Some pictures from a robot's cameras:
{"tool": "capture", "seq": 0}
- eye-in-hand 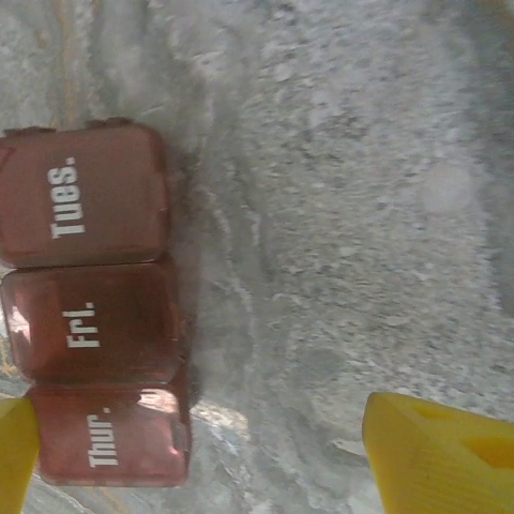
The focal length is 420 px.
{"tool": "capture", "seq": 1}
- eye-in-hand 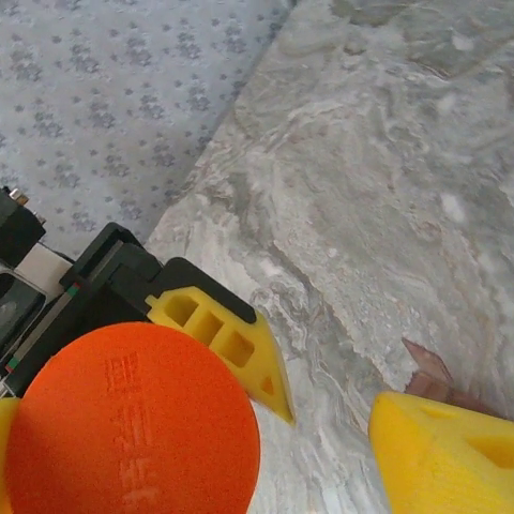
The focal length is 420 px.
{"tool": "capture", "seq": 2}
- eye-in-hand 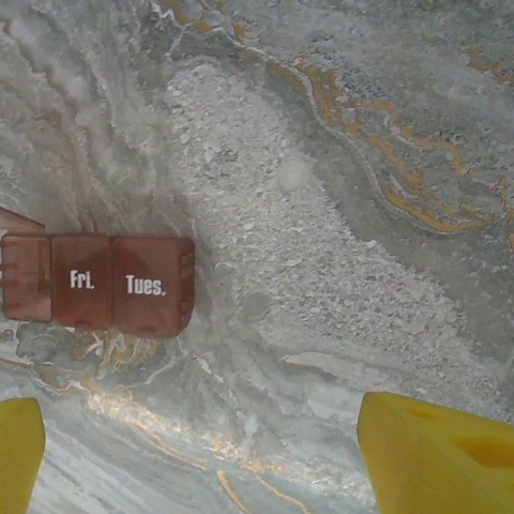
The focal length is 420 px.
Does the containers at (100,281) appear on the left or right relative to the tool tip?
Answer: left
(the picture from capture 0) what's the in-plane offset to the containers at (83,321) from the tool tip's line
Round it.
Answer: left 1 inch, up 1 inch
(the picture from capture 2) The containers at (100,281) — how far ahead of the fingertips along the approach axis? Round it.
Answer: 3 inches
